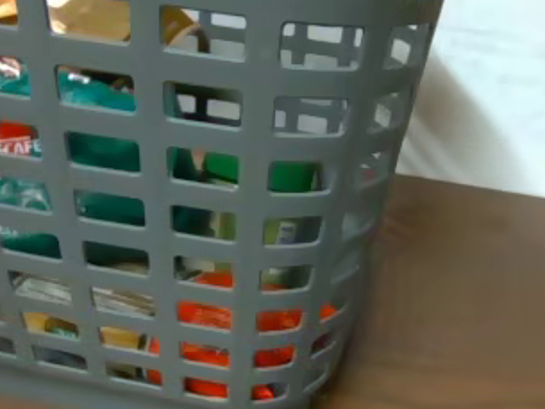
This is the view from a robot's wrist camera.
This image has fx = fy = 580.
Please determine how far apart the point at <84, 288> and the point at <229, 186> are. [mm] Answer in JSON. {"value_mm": 82}
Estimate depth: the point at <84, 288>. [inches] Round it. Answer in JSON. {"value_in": 10}
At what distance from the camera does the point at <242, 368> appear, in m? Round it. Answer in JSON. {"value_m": 0.26}
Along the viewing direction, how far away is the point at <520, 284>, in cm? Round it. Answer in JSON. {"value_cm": 45}
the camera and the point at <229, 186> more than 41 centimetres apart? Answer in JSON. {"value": false}
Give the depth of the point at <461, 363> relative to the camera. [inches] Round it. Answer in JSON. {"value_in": 14}
